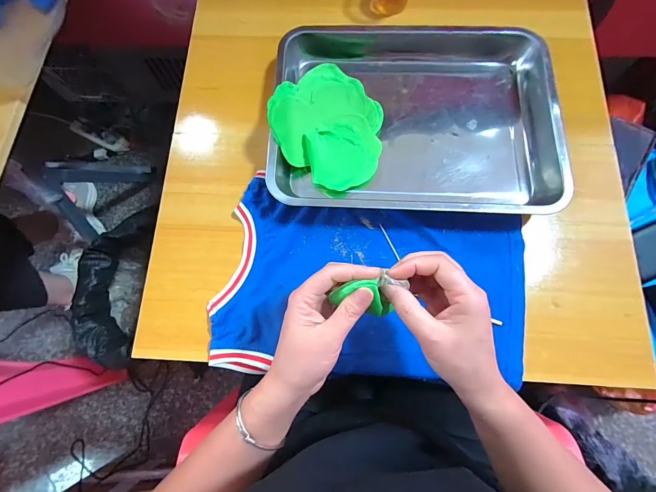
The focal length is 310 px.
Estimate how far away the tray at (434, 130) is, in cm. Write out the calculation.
Edge pixels: (270, 136), (567, 145)
Physical size ≈ 39.8 cm
Size in the image = √((567 - 270)² + (145 - 136)²) = 297 px
Depth = focal length · physical size / size in the image = 310 · 39.8 / 297 = 41.5 cm
